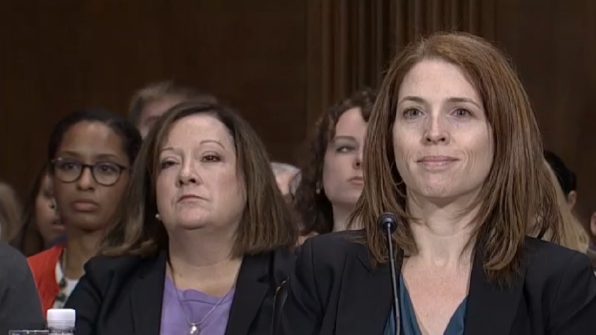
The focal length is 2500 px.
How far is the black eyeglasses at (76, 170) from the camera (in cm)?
792.2
